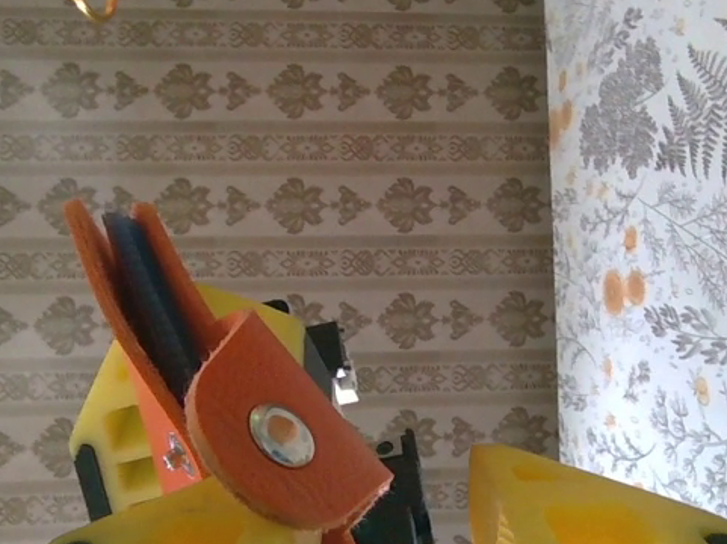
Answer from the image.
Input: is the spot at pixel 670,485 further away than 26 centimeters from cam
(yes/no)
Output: Yes.
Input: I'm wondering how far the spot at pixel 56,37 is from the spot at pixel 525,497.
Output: 82.2 centimeters.
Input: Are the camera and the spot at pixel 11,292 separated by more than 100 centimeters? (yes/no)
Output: No.
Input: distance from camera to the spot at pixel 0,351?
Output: 71.1 centimeters.
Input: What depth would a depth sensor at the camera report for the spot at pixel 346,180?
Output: 72.4 centimeters.
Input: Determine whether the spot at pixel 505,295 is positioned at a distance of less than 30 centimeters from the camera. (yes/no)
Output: No.
